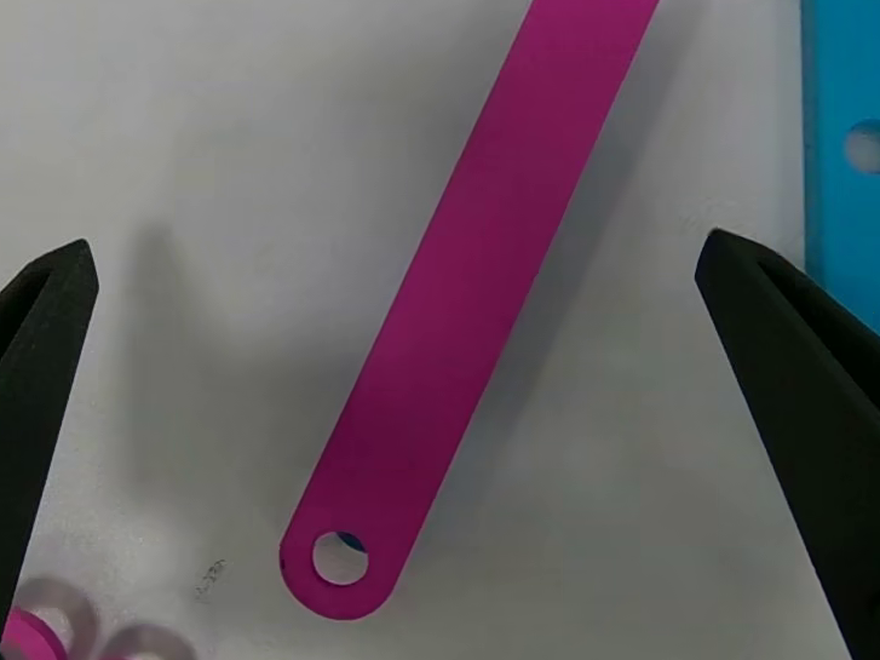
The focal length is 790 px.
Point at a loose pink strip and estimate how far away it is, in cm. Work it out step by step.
Location: (479, 260)
Endpoints: (422, 237), (530, 287)
Apparent size = √((530 - 422)² + (287 - 237)²) = 119 px
Real size ≈ 2.0 cm
Depth = focal length × real size / apparent size = 790 × 2.0 / 119 = 13.3 cm
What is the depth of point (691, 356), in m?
0.139
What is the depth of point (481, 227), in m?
0.131
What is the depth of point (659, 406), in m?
0.138
